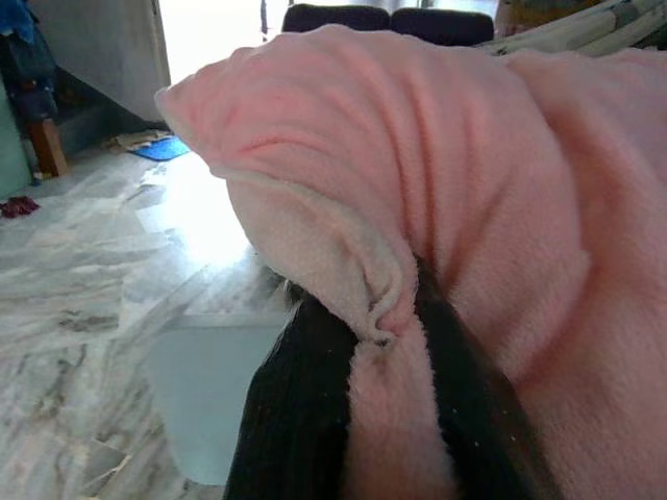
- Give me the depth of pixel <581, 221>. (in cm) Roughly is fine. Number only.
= 9
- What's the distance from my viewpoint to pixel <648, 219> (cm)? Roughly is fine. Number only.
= 8
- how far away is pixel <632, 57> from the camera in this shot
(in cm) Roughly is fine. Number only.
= 13
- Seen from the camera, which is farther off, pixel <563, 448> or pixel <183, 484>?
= pixel <183, 484>
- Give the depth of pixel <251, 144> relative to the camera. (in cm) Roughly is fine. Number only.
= 10
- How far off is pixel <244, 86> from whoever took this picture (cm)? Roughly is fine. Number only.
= 11
